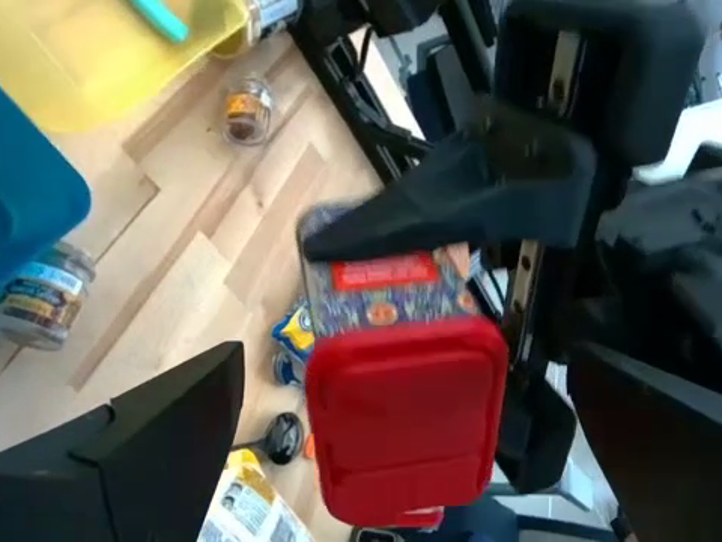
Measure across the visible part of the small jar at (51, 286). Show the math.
True span ≈ 6.0 cm
Endpoints: (15, 342), (77, 249)
Apparent span = √((77 − 15)² + (342 − 249)²) = 112 px
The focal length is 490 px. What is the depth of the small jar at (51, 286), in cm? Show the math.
Depth = focal length × true span ÷ apparent span = 490 × 6.0 ÷ 112 = 26.2 cm
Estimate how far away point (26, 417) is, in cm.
28.2
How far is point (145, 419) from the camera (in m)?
0.07
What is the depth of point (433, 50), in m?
1.66
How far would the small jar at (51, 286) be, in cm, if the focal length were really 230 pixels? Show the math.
Depth = focal length × true span ÷ apparent span = 230 × 6.0 ÷ 112 = 12.3 cm
